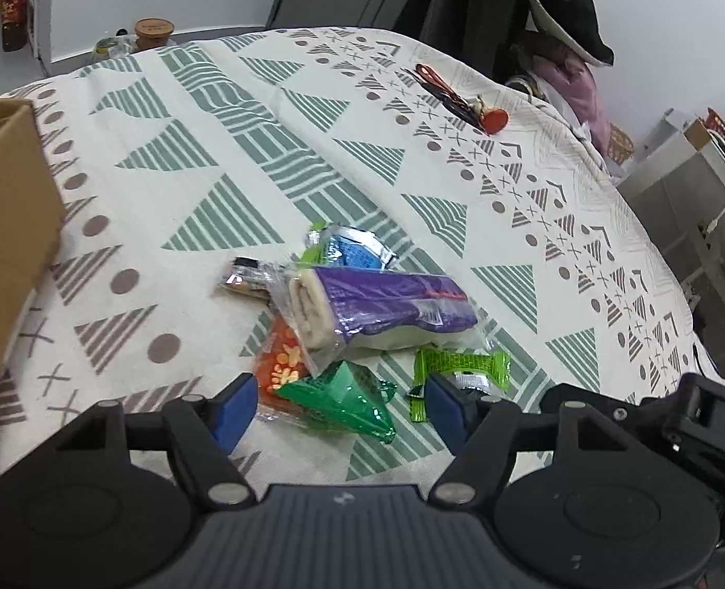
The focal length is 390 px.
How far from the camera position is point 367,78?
1.353 ft

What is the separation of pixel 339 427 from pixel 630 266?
451 mm

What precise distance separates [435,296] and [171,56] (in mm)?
359

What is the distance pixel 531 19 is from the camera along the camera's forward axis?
662mm

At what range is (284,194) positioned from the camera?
0.879ft

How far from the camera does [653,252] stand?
1.582 ft

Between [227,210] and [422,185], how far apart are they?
171 millimetres

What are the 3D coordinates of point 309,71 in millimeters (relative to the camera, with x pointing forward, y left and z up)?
(379, 57, 250)

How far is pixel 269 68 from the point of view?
35.9 centimetres

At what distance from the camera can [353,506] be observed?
0.058 m

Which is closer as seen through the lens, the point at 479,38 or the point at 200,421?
the point at 200,421

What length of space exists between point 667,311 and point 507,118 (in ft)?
1.153

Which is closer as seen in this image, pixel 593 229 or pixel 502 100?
pixel 593 229

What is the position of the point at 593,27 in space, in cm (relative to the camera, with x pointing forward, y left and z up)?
(51.3, -45.8, 51.2)

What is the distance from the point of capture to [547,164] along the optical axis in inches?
19.18

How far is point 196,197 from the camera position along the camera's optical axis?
237 millimetres

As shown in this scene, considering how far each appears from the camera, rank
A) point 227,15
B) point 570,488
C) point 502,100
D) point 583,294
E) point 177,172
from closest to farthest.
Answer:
1. point 570,488
2. point 177,172
3. point 583,294
4. point 502,100
5. point 227,15

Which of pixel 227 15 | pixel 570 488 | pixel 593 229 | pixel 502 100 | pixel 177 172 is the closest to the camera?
pixel 570 488

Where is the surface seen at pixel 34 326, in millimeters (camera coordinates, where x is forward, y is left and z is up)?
(149, 172, -18)

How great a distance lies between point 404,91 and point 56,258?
42.1cm

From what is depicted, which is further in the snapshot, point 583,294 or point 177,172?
point 583,294

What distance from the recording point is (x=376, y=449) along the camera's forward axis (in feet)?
0.614

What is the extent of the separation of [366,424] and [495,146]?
405 mm
